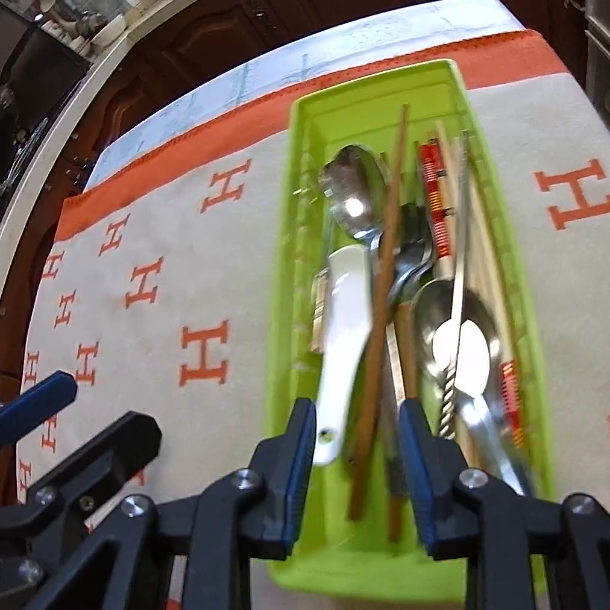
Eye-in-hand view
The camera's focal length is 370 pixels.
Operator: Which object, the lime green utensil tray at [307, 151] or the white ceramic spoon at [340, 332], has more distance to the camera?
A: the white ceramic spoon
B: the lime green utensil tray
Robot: B
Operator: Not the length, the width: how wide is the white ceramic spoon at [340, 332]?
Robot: 2.0 cm.
